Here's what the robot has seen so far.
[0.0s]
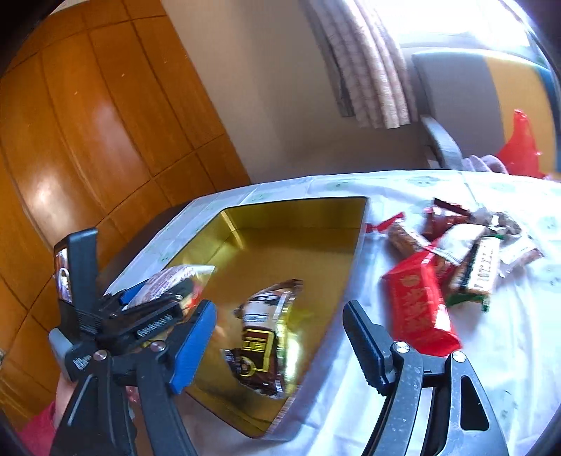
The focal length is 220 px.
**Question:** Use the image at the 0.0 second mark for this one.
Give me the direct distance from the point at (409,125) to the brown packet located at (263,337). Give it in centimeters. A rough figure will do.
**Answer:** Around 130 centimetres, point to point.

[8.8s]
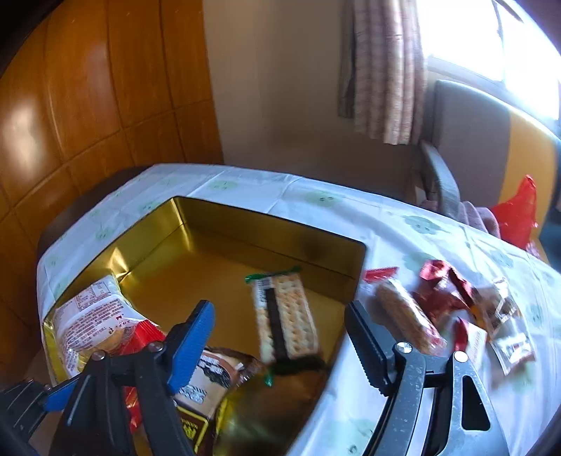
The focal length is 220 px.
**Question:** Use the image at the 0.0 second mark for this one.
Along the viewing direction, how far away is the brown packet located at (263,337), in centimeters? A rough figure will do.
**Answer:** Its depth is about 18 centimetres.

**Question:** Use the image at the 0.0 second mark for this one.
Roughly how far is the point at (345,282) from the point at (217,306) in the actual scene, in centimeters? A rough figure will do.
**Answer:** 17 centimetres or so.

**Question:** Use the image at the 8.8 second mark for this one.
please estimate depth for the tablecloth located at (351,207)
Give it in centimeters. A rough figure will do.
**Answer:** The tablecloth located at (351,207) sits about 32 centimetres away.

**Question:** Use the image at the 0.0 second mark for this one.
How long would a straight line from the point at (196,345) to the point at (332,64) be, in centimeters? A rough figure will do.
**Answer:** 133 centimetres

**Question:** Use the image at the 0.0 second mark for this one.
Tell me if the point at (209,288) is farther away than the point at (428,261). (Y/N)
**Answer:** Y

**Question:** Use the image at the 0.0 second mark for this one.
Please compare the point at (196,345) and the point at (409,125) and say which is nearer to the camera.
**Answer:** The point at (196,345), by the look of it.

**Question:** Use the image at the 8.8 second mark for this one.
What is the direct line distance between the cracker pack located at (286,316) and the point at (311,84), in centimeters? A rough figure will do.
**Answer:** The distance is about 130 centimetres.

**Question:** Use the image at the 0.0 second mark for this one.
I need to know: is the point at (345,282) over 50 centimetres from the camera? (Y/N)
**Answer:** N

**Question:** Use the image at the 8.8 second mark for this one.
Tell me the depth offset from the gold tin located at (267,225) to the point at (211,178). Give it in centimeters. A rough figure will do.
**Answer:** It's 21 centimetres deeper.

